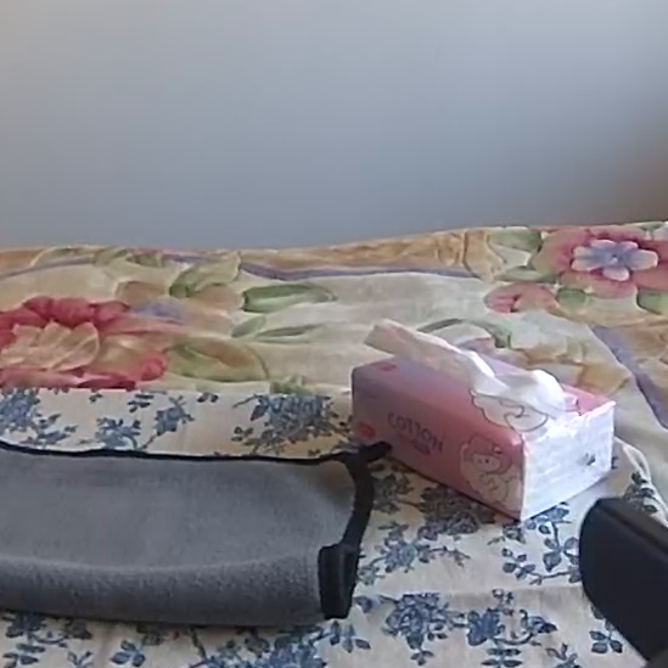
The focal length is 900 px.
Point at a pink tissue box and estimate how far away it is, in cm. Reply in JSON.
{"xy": [509, 455], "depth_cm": 49.0}
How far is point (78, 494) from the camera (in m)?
0.53
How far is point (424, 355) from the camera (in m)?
0.54
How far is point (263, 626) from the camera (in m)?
0.40
